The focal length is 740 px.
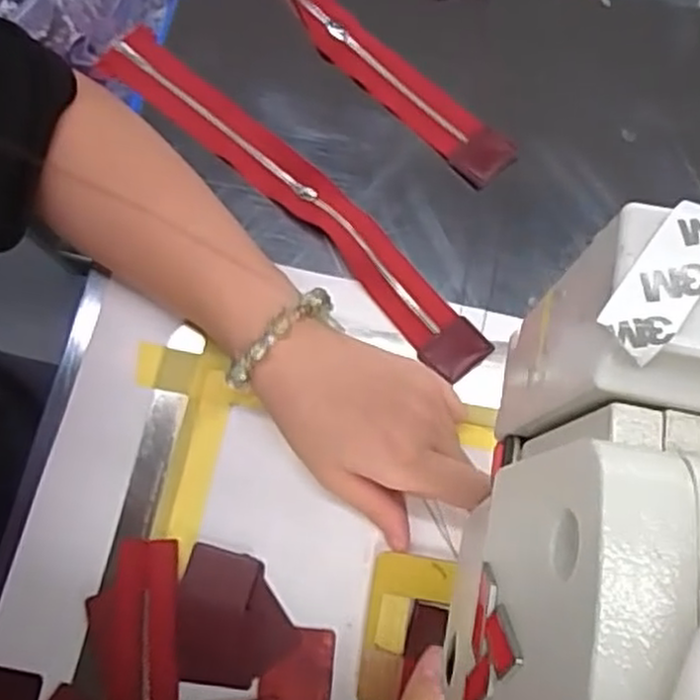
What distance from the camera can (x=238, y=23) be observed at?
0.46 metres

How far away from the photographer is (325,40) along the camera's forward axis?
456mm

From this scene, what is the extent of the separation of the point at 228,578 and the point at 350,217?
0.20 meters

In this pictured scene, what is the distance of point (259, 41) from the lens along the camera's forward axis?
1.514 ft

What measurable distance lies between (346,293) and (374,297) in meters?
0.02

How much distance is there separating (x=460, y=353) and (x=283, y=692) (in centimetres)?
19.1

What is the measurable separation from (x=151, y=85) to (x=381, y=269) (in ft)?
0.61

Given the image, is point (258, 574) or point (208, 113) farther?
point (208, 113)

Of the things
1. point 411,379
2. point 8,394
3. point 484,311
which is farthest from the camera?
point 8,394

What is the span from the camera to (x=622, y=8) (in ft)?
1.52

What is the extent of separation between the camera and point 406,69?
45.3 cm

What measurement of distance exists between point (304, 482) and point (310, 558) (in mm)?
38

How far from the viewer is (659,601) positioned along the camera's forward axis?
5.37 inches

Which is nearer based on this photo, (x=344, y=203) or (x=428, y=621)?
(x=428, y=621)

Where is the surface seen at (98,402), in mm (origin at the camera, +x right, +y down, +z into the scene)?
(-135, 27, 407)

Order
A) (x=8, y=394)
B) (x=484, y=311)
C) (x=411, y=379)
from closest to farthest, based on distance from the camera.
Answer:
(x=411, y=379) < (x=484, y=311) < (x=8, y=394)

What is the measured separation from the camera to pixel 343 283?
1.371ft

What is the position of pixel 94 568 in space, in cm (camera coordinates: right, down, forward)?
(-12.9, 10.9, 38.8)

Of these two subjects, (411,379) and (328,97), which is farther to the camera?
(328,97)

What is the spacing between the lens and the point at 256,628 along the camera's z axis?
37.4cm

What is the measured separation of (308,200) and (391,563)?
20.4 cm

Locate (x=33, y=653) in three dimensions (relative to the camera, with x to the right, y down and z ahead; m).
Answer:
(-0.155, 0.147, 0.378)

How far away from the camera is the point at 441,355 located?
0.41 m
